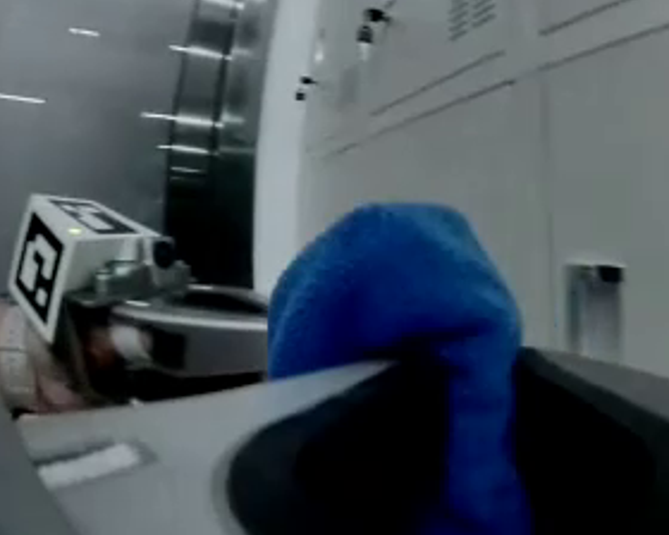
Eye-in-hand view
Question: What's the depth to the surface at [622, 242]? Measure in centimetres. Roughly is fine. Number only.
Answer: 17

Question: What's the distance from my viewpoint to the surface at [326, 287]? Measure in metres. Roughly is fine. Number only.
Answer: 0.10

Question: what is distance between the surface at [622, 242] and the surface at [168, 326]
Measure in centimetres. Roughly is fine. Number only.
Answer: 26

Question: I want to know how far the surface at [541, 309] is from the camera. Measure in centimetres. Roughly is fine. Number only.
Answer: 24

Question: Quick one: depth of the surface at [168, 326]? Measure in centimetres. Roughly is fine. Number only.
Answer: 20

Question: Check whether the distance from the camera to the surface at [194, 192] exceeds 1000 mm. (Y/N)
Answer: N

